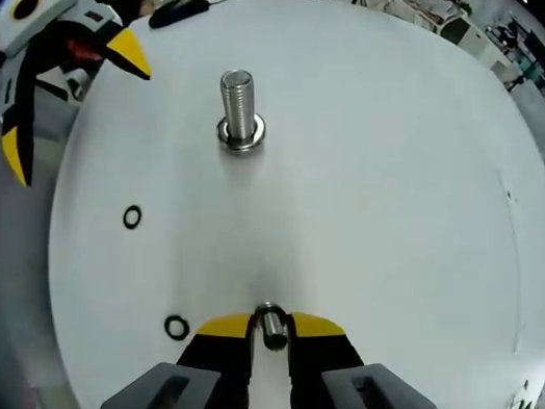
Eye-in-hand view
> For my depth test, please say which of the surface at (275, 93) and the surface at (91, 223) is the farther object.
The surface at (275, 93).
